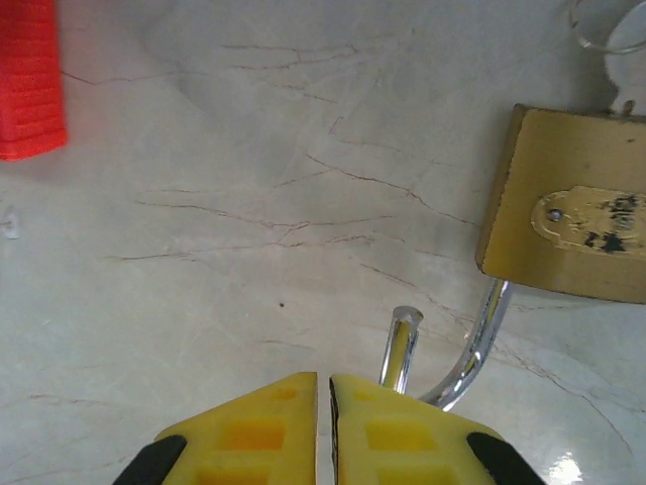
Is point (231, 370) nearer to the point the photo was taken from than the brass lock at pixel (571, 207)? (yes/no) no
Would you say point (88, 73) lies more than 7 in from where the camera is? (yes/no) no
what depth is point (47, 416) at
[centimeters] It's about 15.3 cm away.
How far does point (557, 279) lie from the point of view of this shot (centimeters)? 9.1 cm, roughly.
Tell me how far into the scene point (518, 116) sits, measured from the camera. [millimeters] Its depth is about 87 mm.
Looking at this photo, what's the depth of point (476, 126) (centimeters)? I'd say 9.4 cm.
